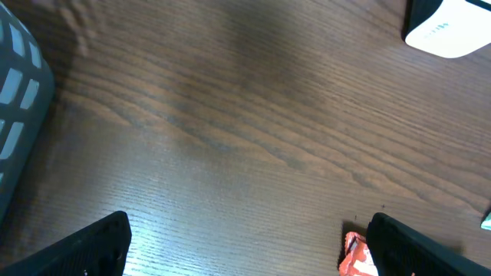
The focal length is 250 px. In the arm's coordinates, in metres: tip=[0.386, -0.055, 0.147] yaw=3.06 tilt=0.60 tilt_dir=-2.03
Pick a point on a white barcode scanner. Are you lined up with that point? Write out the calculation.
White barcode scanner: pixel (447, 31)
Where the gripper would land if lowered straight down: (207, 186)
Gap right in the image ~ 0.259 m
Gap up in the image ~ 0.174 m
Image right, in the arm's axes = (cos(yaw), sin(yaw)) = (cos(3.06), sin(3.06)) = (-0.997, 0.082)
Image up, in the arm's axes = (-sin(yaw), cos(yaw)) = (-0.082, -0.997)
Move = gap right * image right + gap up * image up = 0.259 * (-0.997, 0.082) + 0.174 * (-0.082, -0.997) = (-0.272, -0.152) m
Target = tip + move = (0.386, -0.055) + (-0.272, -0.152) = (0.114, -0.207) m
Length of the move = sqrt((-0.272)**2 + (-0.152)**2) = 0.312 m
Lined up (within 0.02 m)? 0.312 >= 0.02, so no
